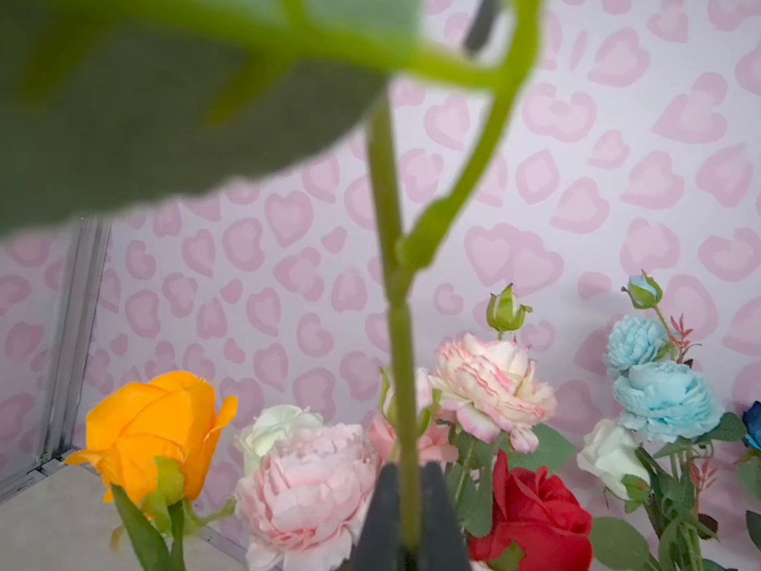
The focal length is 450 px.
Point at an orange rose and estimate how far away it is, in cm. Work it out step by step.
Position in the image: (158, 419)
Opposite edges: (91, 411), (209, 466)
Span in the image = √((209 - 91)² + (466 - 411)²) = 130 px
Real span ≈ 6.1 cm
Distance = focal length · real span / span in the image = 450 · 6.1 / 130 = 21.1 cm
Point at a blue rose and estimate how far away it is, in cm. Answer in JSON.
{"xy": [670, 405], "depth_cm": 34.1}
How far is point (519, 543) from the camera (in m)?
0.196
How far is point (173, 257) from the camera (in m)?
0.670
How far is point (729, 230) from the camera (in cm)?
48.6
